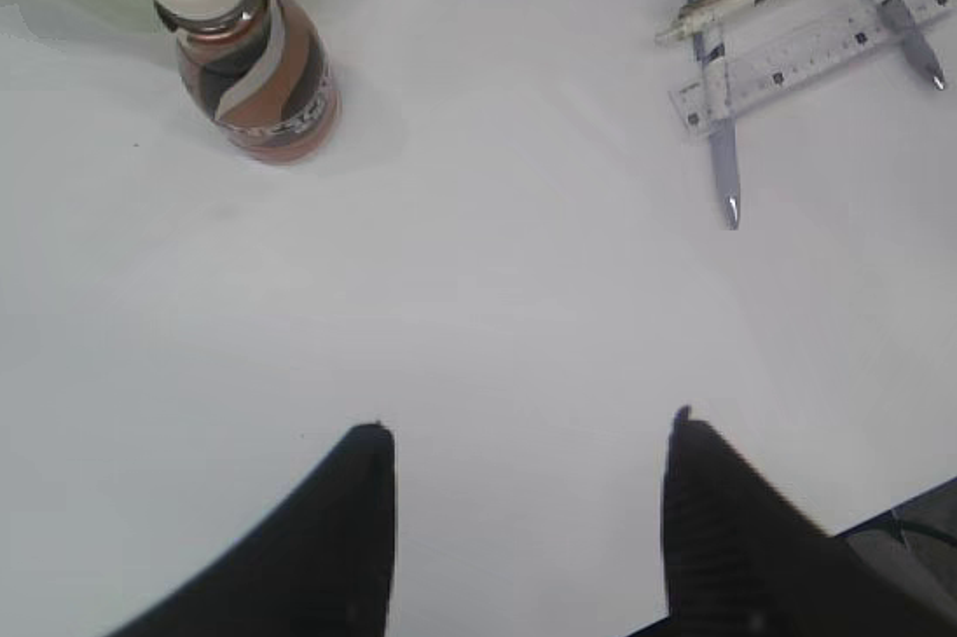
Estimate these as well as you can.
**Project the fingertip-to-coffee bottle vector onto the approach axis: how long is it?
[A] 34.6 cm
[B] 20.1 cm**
B

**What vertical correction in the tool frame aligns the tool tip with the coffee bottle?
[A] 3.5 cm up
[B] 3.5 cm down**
A

